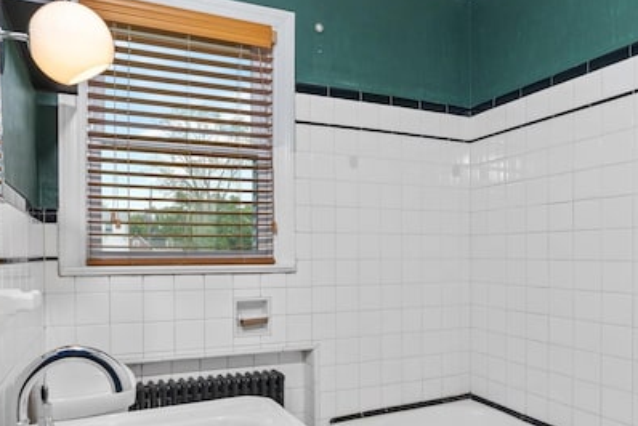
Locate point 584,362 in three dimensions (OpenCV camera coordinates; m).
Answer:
(1.06, 0.60, 1.95)

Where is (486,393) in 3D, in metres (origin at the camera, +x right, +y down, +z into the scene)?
(0.82, 0.89, 2.39)

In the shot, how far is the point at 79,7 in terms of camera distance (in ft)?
3.87

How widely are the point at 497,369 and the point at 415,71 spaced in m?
1.50

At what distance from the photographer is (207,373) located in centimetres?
196

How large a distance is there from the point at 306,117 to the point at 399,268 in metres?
0.82

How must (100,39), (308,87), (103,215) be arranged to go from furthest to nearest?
(308,87) → (103,215) → (100,39)

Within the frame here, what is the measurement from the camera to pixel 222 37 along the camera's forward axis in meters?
2.04

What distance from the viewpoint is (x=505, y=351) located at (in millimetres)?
2298

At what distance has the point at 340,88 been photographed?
227 cm

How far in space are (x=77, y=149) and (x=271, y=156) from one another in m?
0.75

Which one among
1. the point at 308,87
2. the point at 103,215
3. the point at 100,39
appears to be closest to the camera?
the point at 100,39

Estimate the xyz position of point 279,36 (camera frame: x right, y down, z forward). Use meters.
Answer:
(-0.17, -0.76, 2.17)

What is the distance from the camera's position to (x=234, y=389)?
6.27ft

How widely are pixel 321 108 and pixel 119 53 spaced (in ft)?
2.76

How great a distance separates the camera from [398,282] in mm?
2314

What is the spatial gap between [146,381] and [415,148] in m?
1.59

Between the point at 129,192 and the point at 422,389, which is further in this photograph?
the point at 422,389

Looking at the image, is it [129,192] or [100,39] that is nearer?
[100,39]

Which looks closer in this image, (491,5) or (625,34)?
(625,34)

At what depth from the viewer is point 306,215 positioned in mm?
2138

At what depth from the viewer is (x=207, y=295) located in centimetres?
194

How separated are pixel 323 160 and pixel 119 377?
1.56 m
